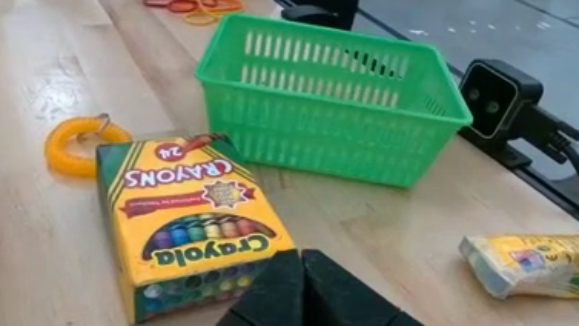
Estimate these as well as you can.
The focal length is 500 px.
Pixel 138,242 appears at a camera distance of 20.3 centimeters.
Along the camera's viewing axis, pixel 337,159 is 29.9 centimeters out.
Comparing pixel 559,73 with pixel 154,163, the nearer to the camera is pixel 154,163.
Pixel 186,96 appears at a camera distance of 36.5 centimeters.
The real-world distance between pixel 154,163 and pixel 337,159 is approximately 10.9 centimeters.
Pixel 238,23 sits 35.3 centimeters from the camera.
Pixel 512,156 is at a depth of 36.1 centimeters.
